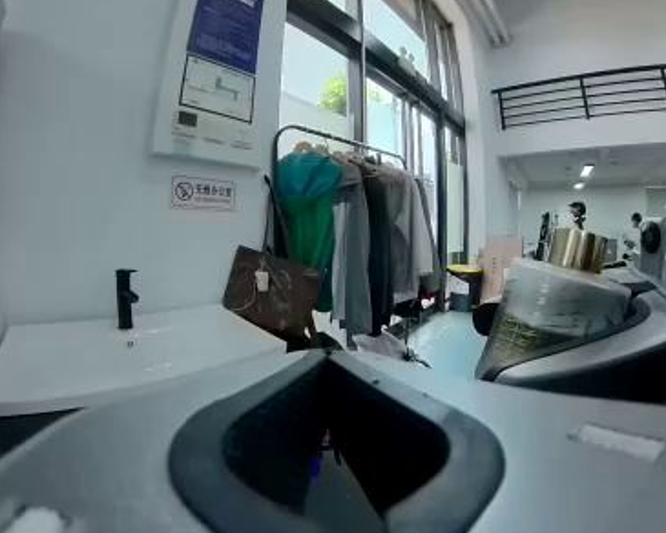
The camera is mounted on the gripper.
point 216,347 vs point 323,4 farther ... point 323,4
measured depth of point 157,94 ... 71 centimetres
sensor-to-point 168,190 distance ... 82 centimetres
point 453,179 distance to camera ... 325 centimetres
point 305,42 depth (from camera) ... 149 centimetres
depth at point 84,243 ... 65 centimetres
